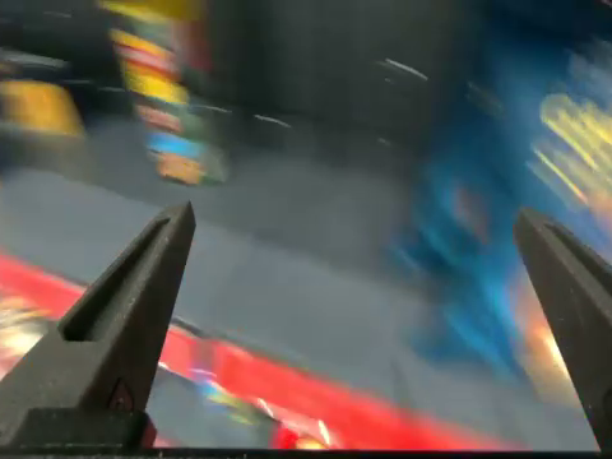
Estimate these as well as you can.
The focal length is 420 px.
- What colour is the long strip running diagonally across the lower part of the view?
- The strip is red.
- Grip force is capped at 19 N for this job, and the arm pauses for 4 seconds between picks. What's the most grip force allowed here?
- 19 N
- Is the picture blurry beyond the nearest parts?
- Yes, very blurry.
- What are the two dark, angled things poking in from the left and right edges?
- They look like the fingers of the gripper.
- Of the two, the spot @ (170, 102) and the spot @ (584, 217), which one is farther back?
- the spot @ (170, 102)
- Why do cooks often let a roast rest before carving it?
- Resting helps the meat hold on to its juices when it's cut.
